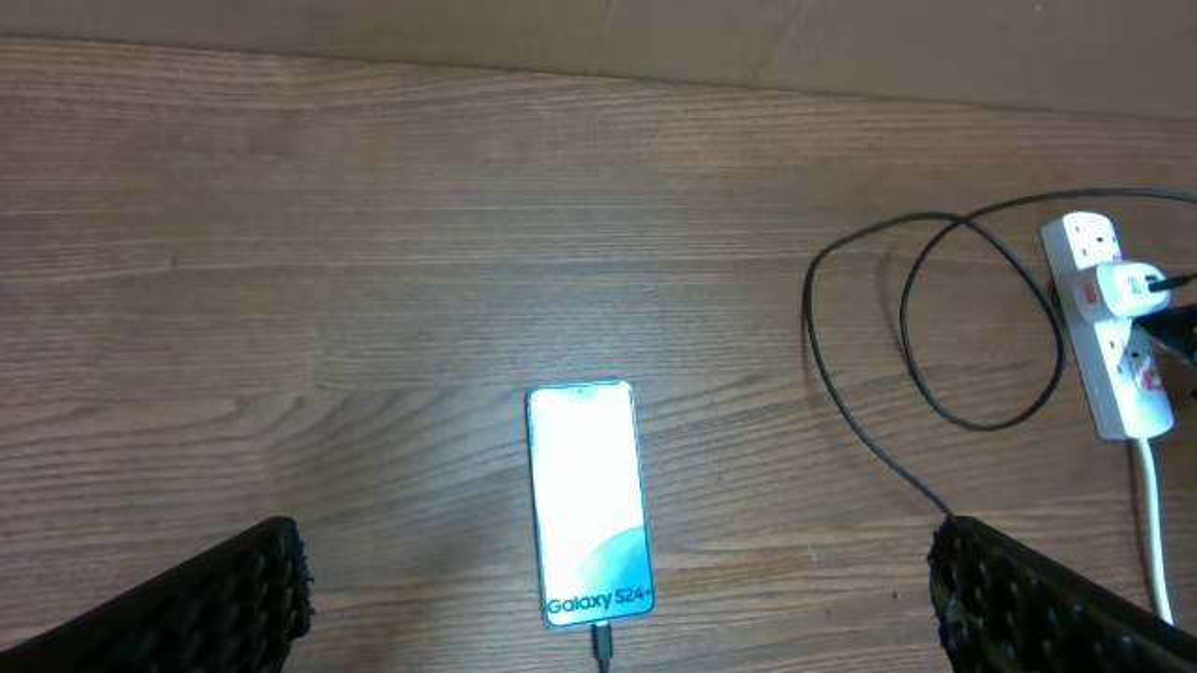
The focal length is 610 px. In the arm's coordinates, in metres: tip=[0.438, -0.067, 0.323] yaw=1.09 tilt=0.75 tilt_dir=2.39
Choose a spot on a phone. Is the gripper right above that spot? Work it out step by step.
Phone: pixel (584, 442)
Where the gripper would land: (476, 509)
Offset right in the image ≈ 0.070 m
Offset up in the image ≈ 0.045 m
Image right, in the arm's axes = (cos(yaw), sin(yaw)) = (cos(1.09), sin(1.09)) = (0.462, 0.887)
Image up, in the arm's axes = (-sin(yaw), cos(yaw)) = (-0.887, 0.462)
Move = offset right * image right + offset up * image up = 0.070 * (0.462, 0.887) + 0.045 * (-0.887, 0.462) = (-0.008, 0.083) m
New position = tip + move = (0.438, -0.067) + (-0.008, 0.083) = (0.430, 0.016) m
Length of the move = sqrt((-0.008)^2 + 0.083^2) = 0.083 m
Lined up (within 0.02 m)? 0.083 >= 0.02, so no
